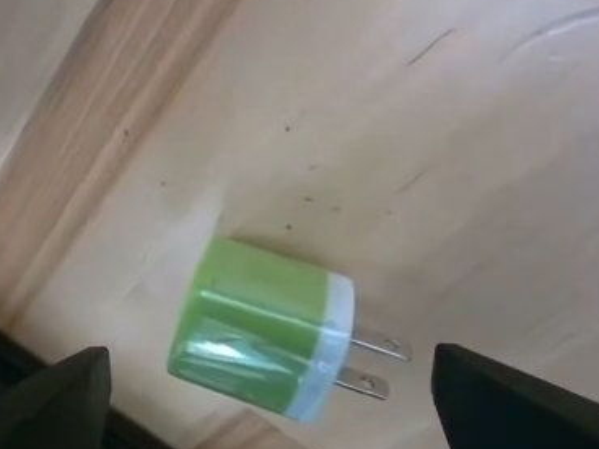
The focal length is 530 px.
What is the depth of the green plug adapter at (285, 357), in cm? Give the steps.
Real span ≈ 3.2 cm
Edges: (268, 408), (318, 267)
Apparent span = √((318 − 268)² + (408 − 267)²) = 150 px
Distance from the camera = focal length × real span ÷ apparent span = 530 × 3.2 ÷ 150 = 11.3 cm
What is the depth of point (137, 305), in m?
0.142
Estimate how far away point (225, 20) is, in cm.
10.0
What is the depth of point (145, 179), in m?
0.122
